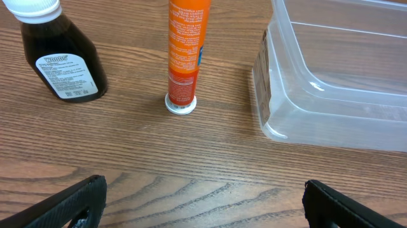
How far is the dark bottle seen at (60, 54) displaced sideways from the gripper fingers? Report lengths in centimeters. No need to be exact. left by 11
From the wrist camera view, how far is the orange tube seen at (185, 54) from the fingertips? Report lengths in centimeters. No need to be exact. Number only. 10
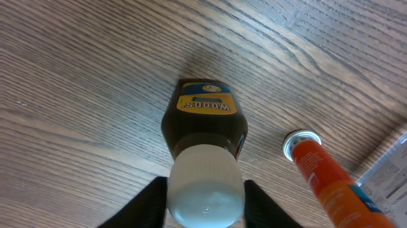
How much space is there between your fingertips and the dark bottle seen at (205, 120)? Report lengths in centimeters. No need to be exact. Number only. 3
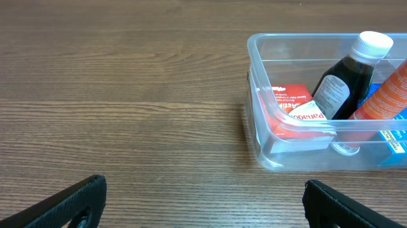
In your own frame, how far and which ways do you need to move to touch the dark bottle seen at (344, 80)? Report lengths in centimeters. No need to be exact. right by 15, up by 1, forward by 15
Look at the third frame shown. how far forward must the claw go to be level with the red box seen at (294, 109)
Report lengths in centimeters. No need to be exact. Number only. 16
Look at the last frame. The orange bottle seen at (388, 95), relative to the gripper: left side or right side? right
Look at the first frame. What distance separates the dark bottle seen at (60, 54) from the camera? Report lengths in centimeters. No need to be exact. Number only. 16
